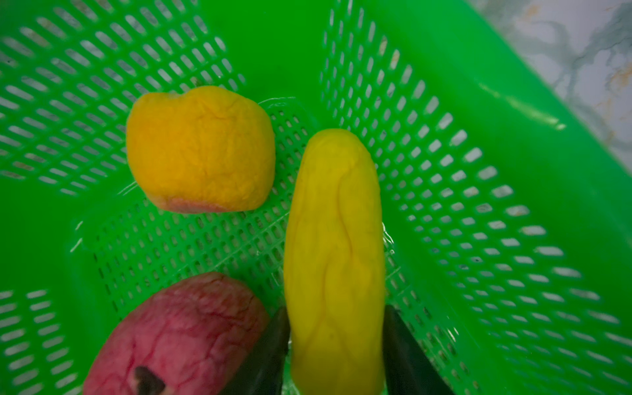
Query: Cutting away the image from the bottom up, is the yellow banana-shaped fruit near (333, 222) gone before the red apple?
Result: no
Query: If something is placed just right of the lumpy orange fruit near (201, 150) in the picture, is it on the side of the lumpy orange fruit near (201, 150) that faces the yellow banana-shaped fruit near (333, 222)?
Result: yes
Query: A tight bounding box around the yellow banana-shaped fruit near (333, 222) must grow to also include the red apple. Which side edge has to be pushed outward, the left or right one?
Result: left
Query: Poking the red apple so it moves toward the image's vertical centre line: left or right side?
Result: left
